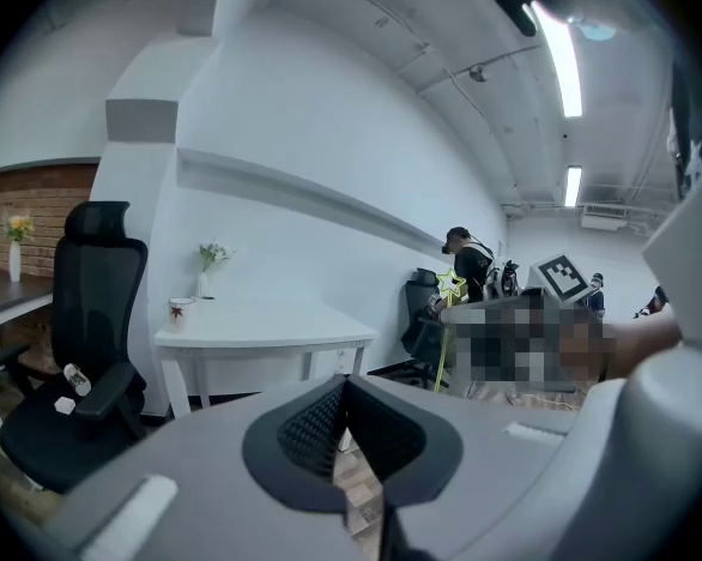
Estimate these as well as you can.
Q1. how far away is the spot at (225,289) from the spot at (459,163)
In feet, please. Return JSON.
A1. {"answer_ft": 9.7}

Q2. What depth would a depth sensor at the camera report for the table @ (261,333) (feet)? Return JSON.
A2. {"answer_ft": 1.8}

Q3. Is the spot at (233,391) further back in the scene than the spot at (410,294)? Return JSON.
A3. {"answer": false}

